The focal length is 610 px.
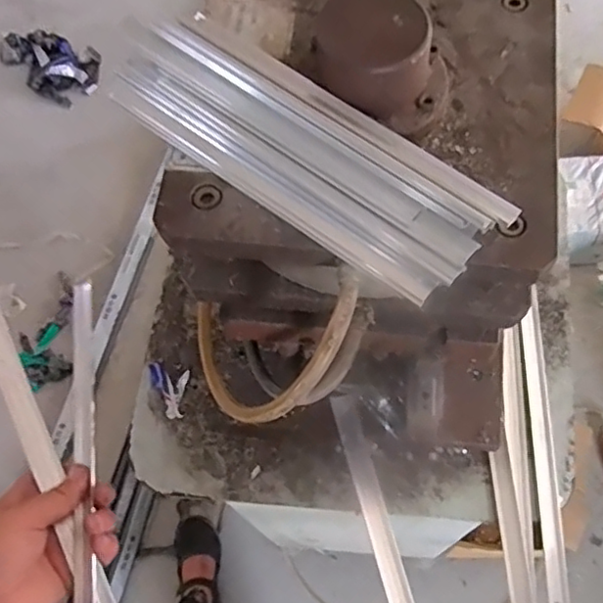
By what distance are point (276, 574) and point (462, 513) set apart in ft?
3.060

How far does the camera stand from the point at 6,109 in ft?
6.507

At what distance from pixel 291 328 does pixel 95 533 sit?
19.7 centimetres

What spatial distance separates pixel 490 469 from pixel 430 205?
0.310 metres

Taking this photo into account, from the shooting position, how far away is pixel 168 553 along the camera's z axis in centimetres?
131.5

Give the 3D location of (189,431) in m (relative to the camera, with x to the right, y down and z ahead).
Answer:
(-0.104, 0.124, 0.579)

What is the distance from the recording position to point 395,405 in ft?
1.718

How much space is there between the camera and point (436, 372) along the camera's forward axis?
47.7cm

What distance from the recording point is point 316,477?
547mm

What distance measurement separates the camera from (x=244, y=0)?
0.436 m

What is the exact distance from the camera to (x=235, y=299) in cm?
40.9

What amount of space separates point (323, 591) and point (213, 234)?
1170mm

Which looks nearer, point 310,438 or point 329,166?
point 329,166

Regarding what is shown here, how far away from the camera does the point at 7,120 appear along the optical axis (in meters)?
1.962

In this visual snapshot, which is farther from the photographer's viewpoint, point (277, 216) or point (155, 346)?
point (155, 346)

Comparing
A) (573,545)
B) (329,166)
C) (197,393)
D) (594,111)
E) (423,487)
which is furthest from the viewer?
(594,111)

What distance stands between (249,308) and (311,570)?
3.552ft

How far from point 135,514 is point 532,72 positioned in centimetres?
122.6

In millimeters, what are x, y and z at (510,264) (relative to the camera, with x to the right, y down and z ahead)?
(115, -19, 333)

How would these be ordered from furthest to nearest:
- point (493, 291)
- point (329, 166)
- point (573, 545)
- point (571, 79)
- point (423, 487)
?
point (571, 79), point (573, 545), point (423, 487), point (493, 291), point (329, 166)

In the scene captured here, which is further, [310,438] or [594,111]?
[594,111]

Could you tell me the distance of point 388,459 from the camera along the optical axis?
54.8 centimetres

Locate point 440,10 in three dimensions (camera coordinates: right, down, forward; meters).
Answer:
(0.092, -0.182, 0.421)
